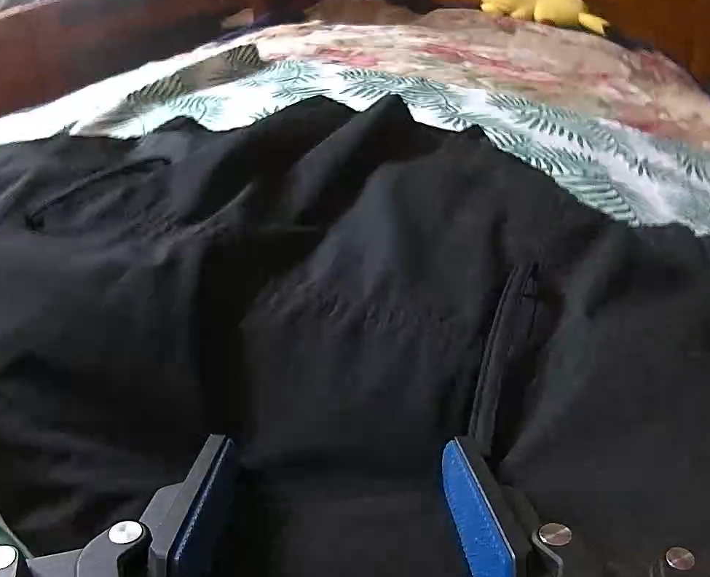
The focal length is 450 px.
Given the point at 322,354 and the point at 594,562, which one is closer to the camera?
the point at 594,562

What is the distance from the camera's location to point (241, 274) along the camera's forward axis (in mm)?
151

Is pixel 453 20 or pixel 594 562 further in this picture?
pixel 453 20

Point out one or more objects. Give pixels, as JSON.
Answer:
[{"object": "floral quilt", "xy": [497, 55]}]

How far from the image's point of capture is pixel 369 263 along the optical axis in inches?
6.49

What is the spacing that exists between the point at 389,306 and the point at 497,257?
0.056 m

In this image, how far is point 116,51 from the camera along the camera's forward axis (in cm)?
117.1

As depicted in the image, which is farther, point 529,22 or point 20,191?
point 529,22

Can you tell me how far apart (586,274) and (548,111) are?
17.01 inches

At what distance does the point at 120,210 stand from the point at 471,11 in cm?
153.9

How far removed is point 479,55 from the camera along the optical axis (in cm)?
88.0

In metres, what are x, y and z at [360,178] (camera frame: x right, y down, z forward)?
(0.003, -0.055, 0.221)

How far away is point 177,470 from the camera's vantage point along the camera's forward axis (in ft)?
0.355

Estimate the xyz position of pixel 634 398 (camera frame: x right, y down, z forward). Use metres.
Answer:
(0.096, 0.035, 0.128)

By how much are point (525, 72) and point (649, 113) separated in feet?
0.865

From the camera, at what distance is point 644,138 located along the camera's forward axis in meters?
0.466

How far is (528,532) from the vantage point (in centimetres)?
7.2

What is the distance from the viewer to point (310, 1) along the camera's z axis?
130.5cm
